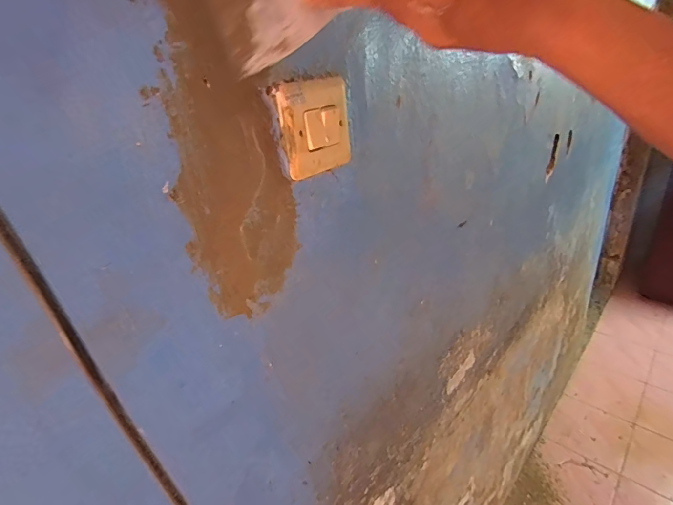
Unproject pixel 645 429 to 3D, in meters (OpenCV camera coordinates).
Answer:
(1.284, 0.734, 1.569)

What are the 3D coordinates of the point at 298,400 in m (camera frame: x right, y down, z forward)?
(-0.043, 0.167, 0.426)

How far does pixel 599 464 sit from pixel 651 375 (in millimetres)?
610

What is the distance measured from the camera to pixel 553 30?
0.248 metres

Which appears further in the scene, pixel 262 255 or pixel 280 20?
pixel 262 255

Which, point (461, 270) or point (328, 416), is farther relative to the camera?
point (461, 270)

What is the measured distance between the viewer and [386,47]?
0.399 metres

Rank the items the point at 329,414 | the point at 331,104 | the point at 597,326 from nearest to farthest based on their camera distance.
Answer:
the point at 331,104, the point at 329,414, the point at 597,326

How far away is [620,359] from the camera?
1.897 metres

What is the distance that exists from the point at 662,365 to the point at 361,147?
2202mm

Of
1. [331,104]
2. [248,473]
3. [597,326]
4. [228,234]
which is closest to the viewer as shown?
[228,234]

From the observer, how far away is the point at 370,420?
54.9cm

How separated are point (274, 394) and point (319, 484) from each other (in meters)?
0.190

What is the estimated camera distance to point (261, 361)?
0.370 metres

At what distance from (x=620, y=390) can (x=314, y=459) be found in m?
1.880

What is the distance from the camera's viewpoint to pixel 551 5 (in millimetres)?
238

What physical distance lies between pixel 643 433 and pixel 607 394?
20.5 centimetres

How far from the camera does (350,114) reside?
1.244 feet

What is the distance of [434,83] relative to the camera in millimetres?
477

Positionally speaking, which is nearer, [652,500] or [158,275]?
[158,275]

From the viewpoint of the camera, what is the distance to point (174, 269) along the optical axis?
28.8 cm

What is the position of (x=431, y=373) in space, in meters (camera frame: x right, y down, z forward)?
(0.171, 0.218, 0.682)

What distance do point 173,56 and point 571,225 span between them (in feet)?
4.346
